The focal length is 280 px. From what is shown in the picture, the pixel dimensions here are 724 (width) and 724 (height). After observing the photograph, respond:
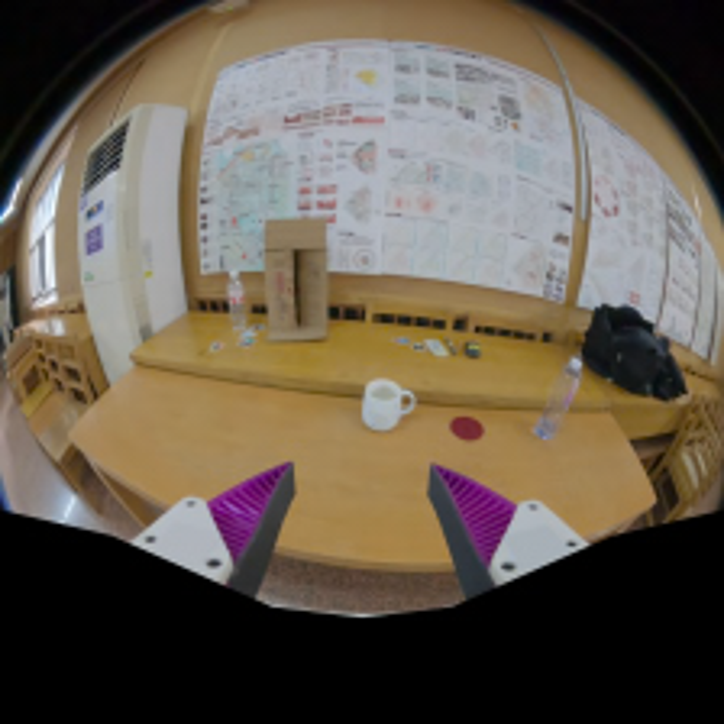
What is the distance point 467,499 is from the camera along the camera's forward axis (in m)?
0.111

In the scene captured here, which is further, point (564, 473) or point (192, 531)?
point (564, 473)

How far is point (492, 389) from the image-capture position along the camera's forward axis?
0.745 meters

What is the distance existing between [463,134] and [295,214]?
2.462 feet

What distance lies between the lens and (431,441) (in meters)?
0.630

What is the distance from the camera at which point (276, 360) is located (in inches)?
32.53

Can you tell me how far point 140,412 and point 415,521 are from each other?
29.92 inches

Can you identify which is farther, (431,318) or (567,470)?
(431,318)

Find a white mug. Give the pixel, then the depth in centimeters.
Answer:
(386, 405), 60.6 centimeters

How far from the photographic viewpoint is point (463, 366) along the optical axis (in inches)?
33.38

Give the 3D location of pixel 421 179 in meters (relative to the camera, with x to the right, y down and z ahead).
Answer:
(0.221, -0.676, 0.878)

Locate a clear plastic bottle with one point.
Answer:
[564, 399]

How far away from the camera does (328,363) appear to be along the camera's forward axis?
2.705ft

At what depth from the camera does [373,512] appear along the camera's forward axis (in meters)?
0.459

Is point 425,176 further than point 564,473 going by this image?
Yes

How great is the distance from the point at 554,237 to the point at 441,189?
1.716 ft

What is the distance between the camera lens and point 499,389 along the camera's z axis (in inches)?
29.41

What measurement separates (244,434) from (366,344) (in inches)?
19.96

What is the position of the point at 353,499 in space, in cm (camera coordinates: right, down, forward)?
(-1.6, 25.7, 48.2)
